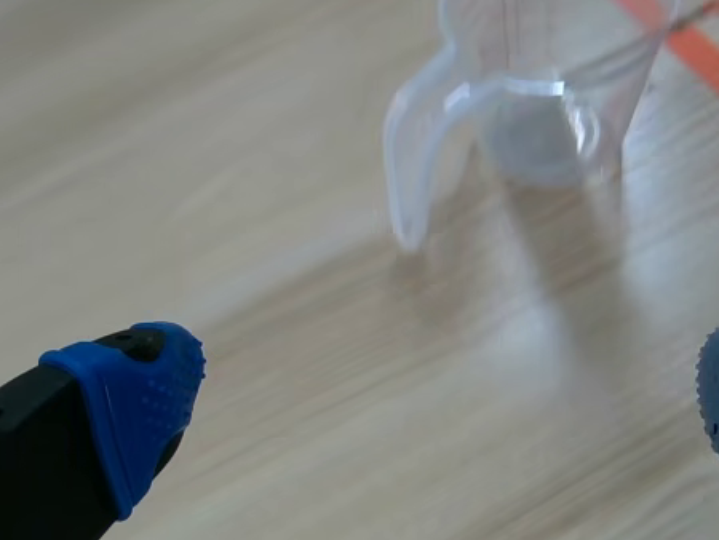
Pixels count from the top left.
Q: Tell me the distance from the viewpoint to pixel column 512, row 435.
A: 0.258m
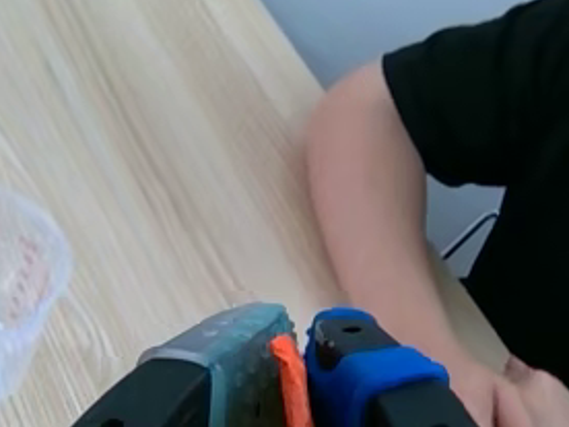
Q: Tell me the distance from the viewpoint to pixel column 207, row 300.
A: 0.530m
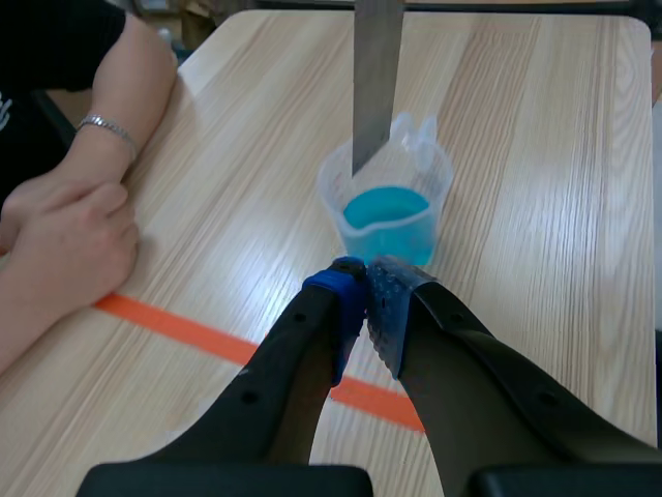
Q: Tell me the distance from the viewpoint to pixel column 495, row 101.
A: 0.437m
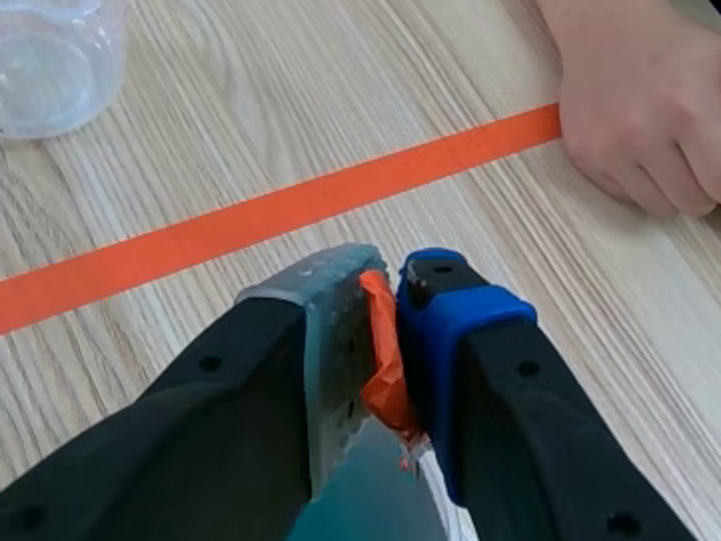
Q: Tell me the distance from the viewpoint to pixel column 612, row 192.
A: 0.380m
